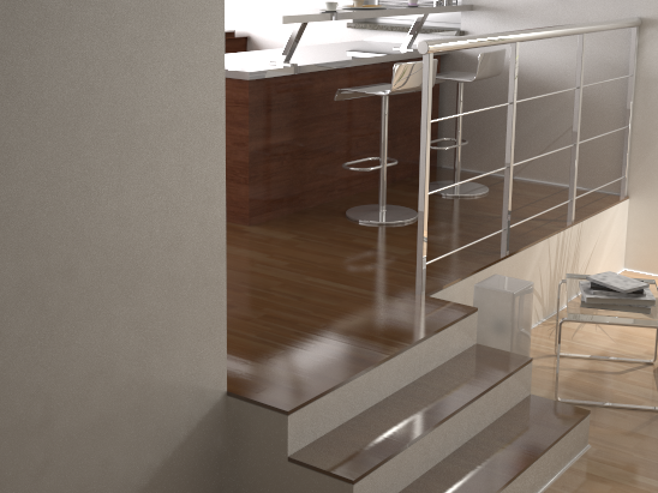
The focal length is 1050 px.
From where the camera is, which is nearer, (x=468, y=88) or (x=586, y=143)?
(x=586, y=143)

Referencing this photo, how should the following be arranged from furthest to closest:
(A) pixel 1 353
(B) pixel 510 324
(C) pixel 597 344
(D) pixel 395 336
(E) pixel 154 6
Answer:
(C) pixel 597 344 → (B) pixel 510 324 → (D) pixel 395 336 → (E) pixel 154 6 → (A) pixel 1 353

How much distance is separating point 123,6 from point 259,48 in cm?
486

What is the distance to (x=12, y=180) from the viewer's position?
2.61m

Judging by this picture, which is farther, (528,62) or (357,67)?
(528,62)

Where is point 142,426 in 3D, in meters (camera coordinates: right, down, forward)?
(-0.54, 0.52, 3.14)

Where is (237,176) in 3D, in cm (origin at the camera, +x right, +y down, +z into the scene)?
(-46, -36, 535)

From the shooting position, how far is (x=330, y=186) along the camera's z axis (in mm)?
5885

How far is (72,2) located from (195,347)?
113 cm

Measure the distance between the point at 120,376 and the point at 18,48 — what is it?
98cm

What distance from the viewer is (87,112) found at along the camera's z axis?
2.75 metres

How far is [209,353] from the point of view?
332 centimetres

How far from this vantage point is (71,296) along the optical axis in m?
2.83

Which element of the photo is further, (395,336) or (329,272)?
(329,272)

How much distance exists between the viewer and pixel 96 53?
108 inches

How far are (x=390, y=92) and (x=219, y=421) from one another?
7.54 feet

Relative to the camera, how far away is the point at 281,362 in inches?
144

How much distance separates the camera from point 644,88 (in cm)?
592

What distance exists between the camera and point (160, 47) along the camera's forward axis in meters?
2.91

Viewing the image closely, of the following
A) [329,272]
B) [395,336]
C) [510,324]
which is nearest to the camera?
[395,336]

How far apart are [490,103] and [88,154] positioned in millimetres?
4162

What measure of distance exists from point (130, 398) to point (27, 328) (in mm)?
460

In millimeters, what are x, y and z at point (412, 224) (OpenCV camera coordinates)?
(433, -114, 5439)
